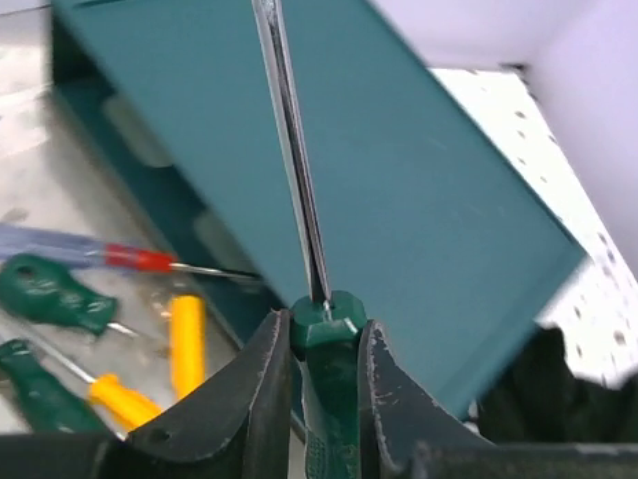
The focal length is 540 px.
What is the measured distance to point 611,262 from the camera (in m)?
0.665

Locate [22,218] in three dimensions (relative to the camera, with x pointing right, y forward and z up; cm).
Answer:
(-21.7, 40.7, 1.6)

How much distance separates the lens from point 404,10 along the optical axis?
63.0 centimetres

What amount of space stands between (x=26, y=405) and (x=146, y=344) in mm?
114

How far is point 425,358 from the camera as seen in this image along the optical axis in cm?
29.4

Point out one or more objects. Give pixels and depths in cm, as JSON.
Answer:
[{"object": "red-and-blue screwdriver", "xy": [59, 247], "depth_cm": 30.5}, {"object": "green-handled screwdriver", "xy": [329, 377], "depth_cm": 13.5}]

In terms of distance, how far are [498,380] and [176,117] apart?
13.82 inches

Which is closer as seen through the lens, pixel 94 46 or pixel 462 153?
pixel 94 46

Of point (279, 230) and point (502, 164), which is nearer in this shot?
point (279, 230)

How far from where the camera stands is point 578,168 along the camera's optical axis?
0.779m

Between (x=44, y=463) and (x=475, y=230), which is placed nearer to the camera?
(x=44, y=463)

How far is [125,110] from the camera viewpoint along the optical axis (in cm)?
38.3

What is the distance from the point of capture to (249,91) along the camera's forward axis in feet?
1.104

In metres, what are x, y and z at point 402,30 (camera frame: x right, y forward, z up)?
(0.104, 0.663, 0.260)

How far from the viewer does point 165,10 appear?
0.340m

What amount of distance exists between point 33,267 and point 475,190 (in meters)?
0.278

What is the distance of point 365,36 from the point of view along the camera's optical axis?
1.342 feet

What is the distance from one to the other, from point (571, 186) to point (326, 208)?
52.0 cm
